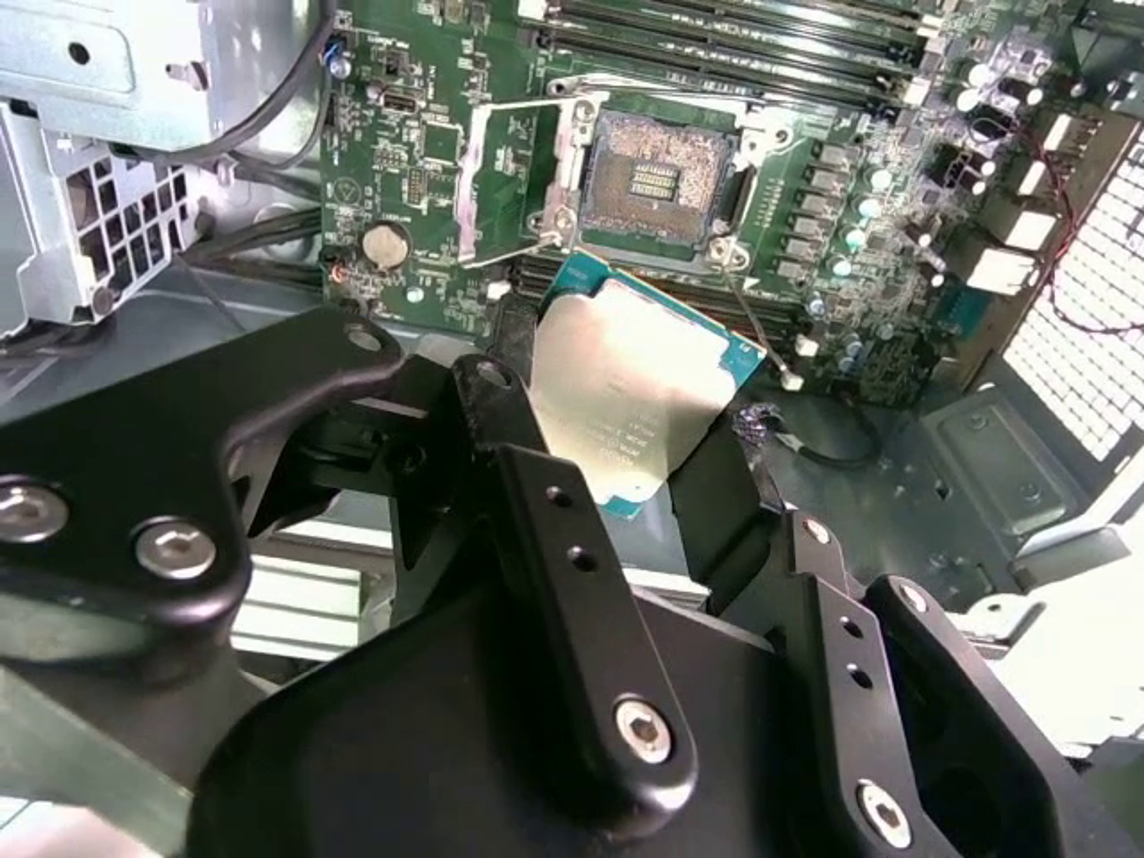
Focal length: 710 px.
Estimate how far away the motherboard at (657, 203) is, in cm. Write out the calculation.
Actual size ≈ 31.0 cm
Edge pixels: (324, 203), (1053, 203)
Apparent size = 1053 - 324 = 729 px
Depth = focal length · actual size / apparent size = 710 · 31.0 / 729 = 30.2 cm
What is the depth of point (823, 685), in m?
0.080
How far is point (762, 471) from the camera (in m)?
0.132
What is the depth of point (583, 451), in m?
0.148
